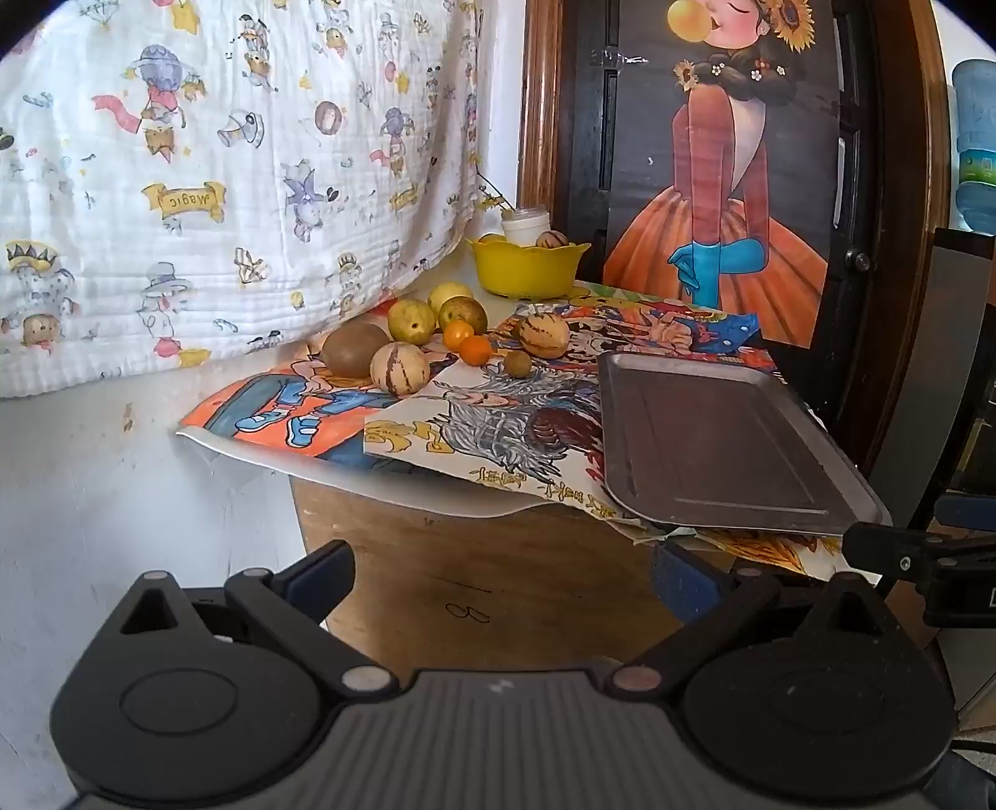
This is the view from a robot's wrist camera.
[request] For someone standing behind the camera and looking the same way, is the metal tray near (x=710, y=445) to their left or right?
[reply] right
[request] If the arm drove the camera straight at either of the striped pale melon near (x=399, y=367) or the girl poster near (x=724, y=181) at the same speed, which would leave more time to stop before impact?
[reply] the girl poster
